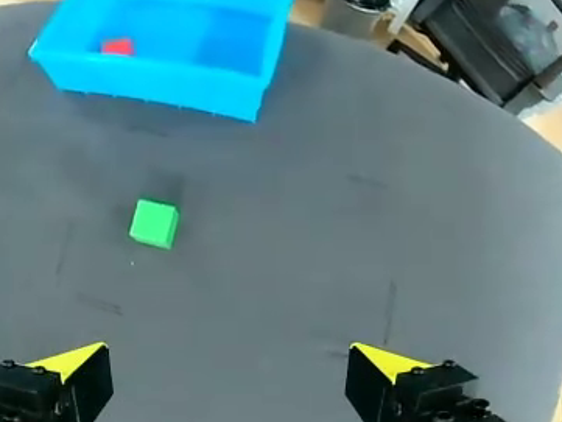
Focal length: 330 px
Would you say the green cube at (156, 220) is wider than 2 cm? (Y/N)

Y

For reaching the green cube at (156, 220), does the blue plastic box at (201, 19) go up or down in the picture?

down

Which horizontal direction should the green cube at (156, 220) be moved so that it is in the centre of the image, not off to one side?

right

